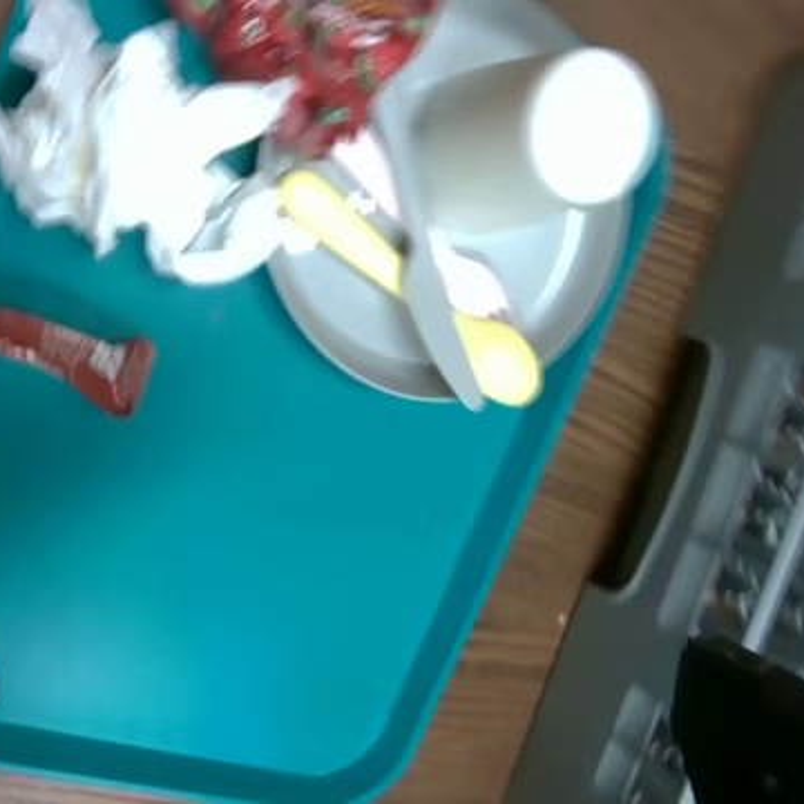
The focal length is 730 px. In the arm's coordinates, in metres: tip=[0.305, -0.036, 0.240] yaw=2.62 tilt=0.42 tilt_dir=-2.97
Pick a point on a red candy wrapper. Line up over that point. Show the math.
Red candy wrapper: at (103, 369)
Spot straight below the gripper: (150, 376)
Error right in the image ≈ -0.020 m
Error up in the image ≈ 0.006 m
Image right, in the arm's axes = (cos(yaw), sin(yaw)) = (cos(2.62), sin(2.62)) = (-0.867, 0.498)
Image up, in the arm's axes = (-sin(yaw), cos(yaw)) = (-0.498, -0.867)
Move = error right · image right + error up · image up = -0.020 · (-0.867, 0.498) + 0.006 · (-0.498, -0.867) = (0.014, -0.015) m
Target = tip + move = (0.305, -0.036) + (0.014, -0.015) = (0.319, -0.051) m
Length of the move = √(0.014² + (-0.015)²) = 0.021 m
Lined up before the move (within 0.02 m)? 0.021 ≥ 0.02, so no
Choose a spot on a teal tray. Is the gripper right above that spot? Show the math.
Teal tray: at (213, 559)
Spot straight below the gripper: (150, 376)
Error right in the image ≈ 0.027 m
Error up in the image ≈ -0.091 m
Image right, in the arm's axes = (cos(yaw), sin(yaw)) = (cos(2.62), sin(2.62)) = (-0.867, 0.498)
Image up, in the arm's axes = (-sin(yaw), cos(yaw)) = (-0.498, -0.867)
Move = error right · image right + error up · image up = 0.027 · (-0.867, 0.498) + (-0.091) · (-0.498, -0.867) = (0.022, 0.092) m
Target = tip + move = (0.305, -0.036) + (0.022, 0.092) = (0.327, 0.056) m
Length of the move = √(0.022² + 0.092²) = 0.095 m
Lined up (within 0.02 m)? 0.095 ≥ 0.02, so no
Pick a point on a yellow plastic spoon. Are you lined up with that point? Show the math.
Yellow plastic spoon: at (313, 202)
Spot straight below the gripper: (150, 376)
Error right in the image ≈ 0.070 m
Error up in the image ≈ 0.076 m
Image right, in the arm's axes = (cos(yaw), sin(yaw)) = (cos(2.62), sin(2.62)) = (-0.867, 0.498)
Image up, in the arm's axes = (-sin(yaw), cos(yaw)) = (-0.498, -0.867)
Move = error right · image right + error up · image up = 0.070 · (-0.867, 0.498) + 0.076 · (-0.498, -0.867) = (-0.099, -0.031) m
Target = tip + move = (0.305, -0.036) + (-0.099, -0.031) = (0.206, -0.067) m
Length of the move = √((-0.099)² + (-0.031)²) = 0.104 m
Lined up (within 0.02 m)? 0.104 ≥ 0.02, so no
